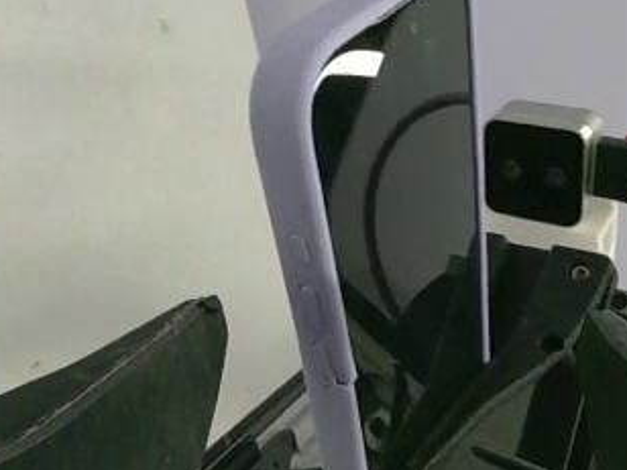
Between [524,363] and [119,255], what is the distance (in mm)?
356

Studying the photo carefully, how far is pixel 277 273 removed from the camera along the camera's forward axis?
2.503 ft

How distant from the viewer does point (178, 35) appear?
0.68 m

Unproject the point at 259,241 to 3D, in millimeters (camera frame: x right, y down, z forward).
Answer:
(-47, 5, 743)

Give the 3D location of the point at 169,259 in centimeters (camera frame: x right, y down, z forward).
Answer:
(-10.1, 1.7, 59.7)

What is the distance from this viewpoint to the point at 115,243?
0.54 meters

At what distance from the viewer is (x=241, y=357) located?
665 millimetres

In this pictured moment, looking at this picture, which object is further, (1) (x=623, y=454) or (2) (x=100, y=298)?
(2) (x=100, y=298)

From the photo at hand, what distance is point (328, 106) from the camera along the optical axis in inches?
5.11

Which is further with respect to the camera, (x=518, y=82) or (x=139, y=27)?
(x=518, y=82)

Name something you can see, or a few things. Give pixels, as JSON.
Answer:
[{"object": "black glass phone", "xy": [391, 192]}, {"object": "lilac rubbery case", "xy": [290, 267]}]

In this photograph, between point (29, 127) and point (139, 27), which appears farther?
point (139, 27)

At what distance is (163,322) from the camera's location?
0.445 feet

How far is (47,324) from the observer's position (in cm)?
46.5

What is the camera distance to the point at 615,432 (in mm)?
112

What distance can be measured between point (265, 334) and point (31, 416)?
2.041ft

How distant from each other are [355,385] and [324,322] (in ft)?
0.06
